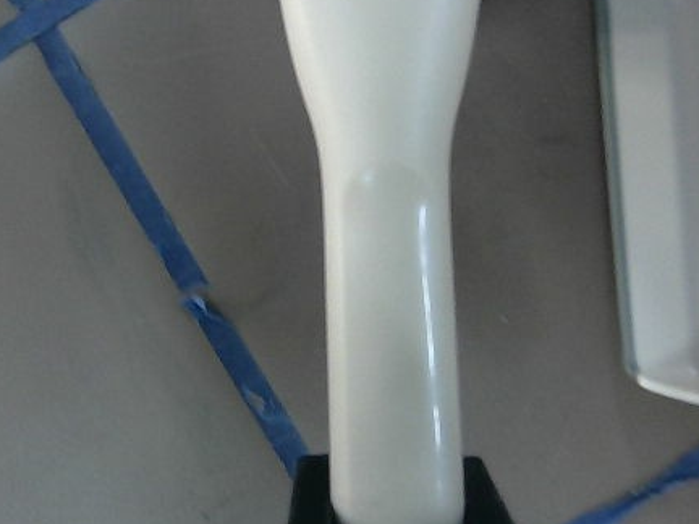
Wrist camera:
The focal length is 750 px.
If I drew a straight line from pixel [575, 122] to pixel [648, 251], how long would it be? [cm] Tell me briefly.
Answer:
~4.9 centimeters
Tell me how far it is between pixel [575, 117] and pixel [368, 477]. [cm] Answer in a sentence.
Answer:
My estimate is 16.0 centimeters.
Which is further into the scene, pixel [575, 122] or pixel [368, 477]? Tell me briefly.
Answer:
pixel [575, 122]
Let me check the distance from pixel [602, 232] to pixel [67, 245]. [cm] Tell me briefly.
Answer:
Straight line: 17.9 centimeters.
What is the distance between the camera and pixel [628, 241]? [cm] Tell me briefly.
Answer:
Maybe 24.9 centimeters.
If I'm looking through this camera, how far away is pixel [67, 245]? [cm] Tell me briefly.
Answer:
Depth: 25.1 centimeters.
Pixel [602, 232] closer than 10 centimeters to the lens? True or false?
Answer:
False
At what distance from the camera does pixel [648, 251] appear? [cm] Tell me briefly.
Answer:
Depth: 24.9 centimeters.
